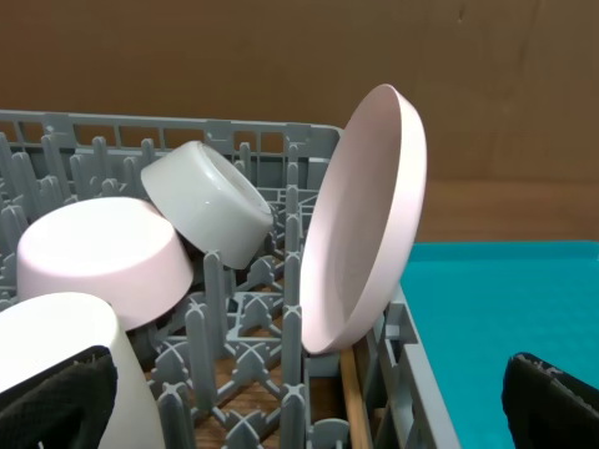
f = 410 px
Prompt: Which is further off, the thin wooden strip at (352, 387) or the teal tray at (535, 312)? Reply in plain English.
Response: That's the teal tray.

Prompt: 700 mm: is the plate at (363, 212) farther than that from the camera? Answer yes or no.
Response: No

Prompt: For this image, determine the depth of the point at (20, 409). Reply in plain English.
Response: I'd say 66 mm.

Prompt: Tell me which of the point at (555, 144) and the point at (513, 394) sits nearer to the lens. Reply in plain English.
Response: Going with the point at (513, 394).

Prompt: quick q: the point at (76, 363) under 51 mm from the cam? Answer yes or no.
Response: No

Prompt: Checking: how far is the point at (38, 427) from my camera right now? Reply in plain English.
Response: It's roughly 70 mm from the lens.

